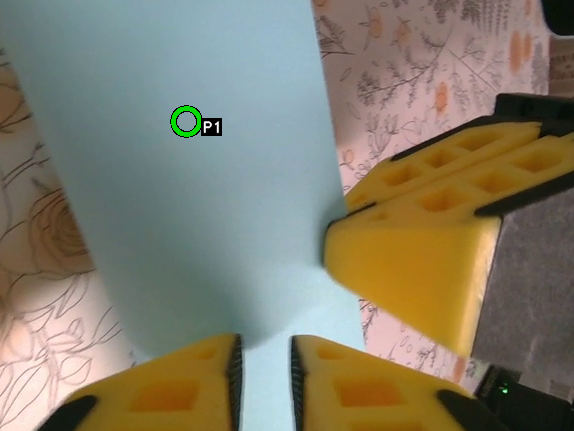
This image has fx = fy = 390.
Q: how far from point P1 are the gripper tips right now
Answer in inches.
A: ~2.3 in
